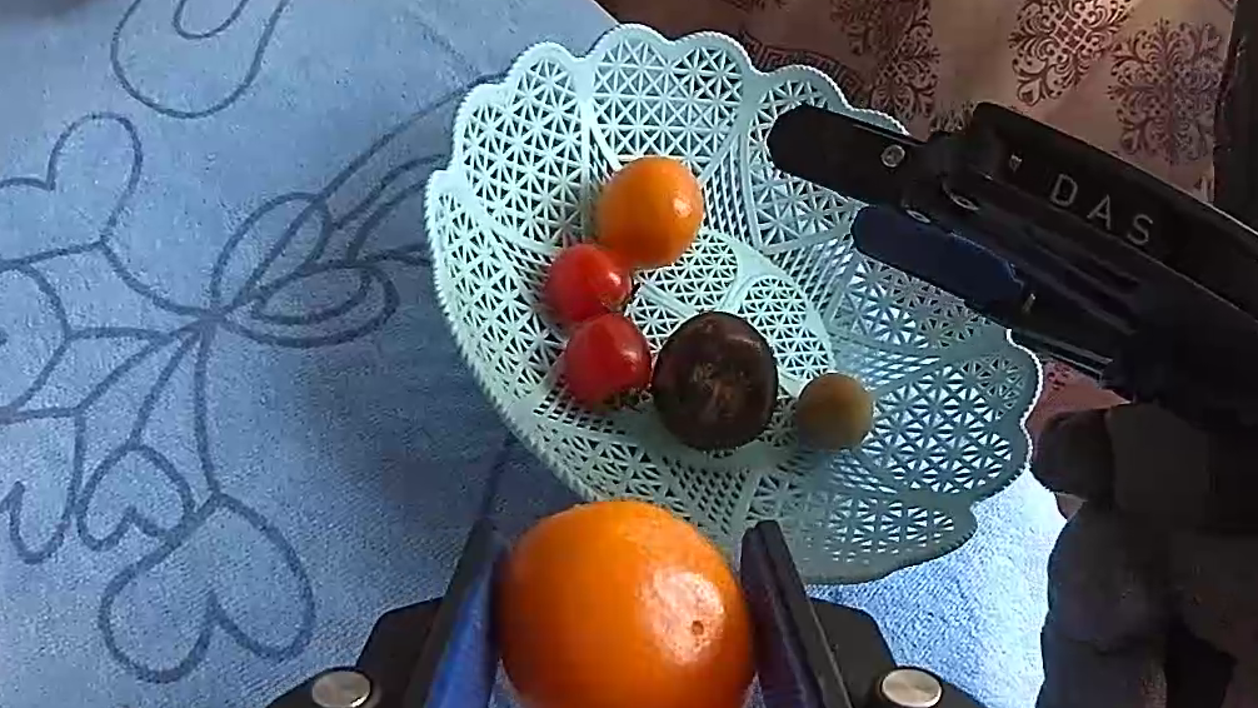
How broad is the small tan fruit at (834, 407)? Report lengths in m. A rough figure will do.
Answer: 0.03 metres
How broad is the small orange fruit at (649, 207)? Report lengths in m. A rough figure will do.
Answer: 0.04 metres
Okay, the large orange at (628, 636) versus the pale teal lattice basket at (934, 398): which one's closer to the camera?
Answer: The large orange
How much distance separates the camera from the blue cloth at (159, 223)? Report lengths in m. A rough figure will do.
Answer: 0.23 metres
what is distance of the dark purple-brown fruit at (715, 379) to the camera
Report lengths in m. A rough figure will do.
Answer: 0.24 metres
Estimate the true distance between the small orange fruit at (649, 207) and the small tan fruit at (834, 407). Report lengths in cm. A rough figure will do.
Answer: 9 centimetres
